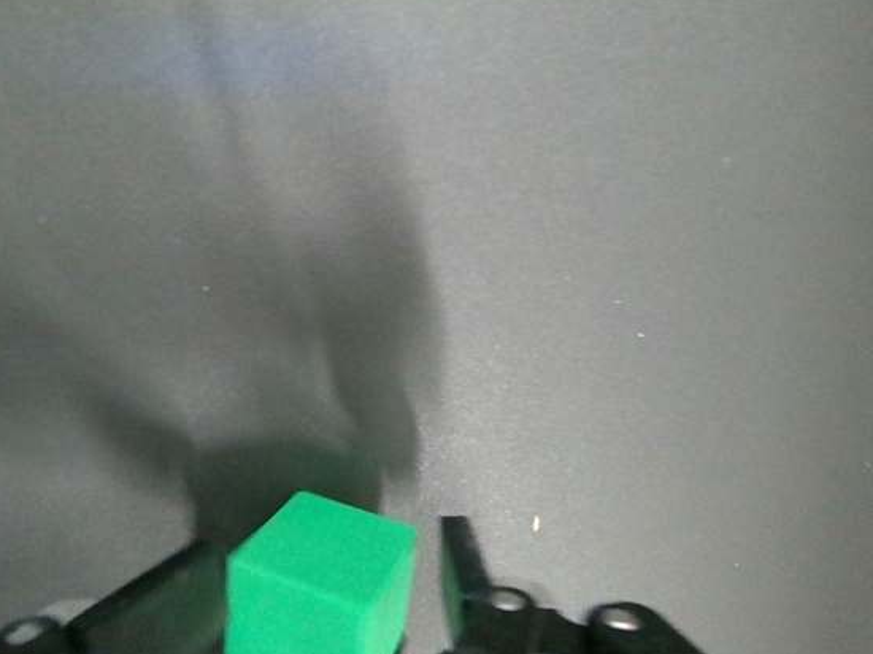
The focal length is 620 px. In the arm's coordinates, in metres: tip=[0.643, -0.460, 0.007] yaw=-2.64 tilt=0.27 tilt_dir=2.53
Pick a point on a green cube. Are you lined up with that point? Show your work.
Green cube: at (321, 580)
Where the gripper would land: (331, 574)
Gap right in the image ≈ -0.003 m
Gap up in the image ≈ 0.022 m
Image right, in the arm's axes = (cos(yaw), sin(yaw)) = (cos(-2.64), sin(-2.64)) = (-0.877, -0.481)
Image up, in the arm's axes = (-sin(yaw), cos(yaw)) = (0.481, -0.877)
Move = gap right * image right + gap up * image up = -0.003 * (-0.877, -0.481) + 0.022 * (0.481, -0.877) = (0.013, -0.018) m
New position = tip + move = (0.643, -0.460) + (0.013, -0.018) = (0.656, -0.478) m
Length of the move = sqrt(0.013^2 + (-0.018)^2) = 0.022 m
Lined up (within 0.02 m)? 0.022 >= 0.02, so no
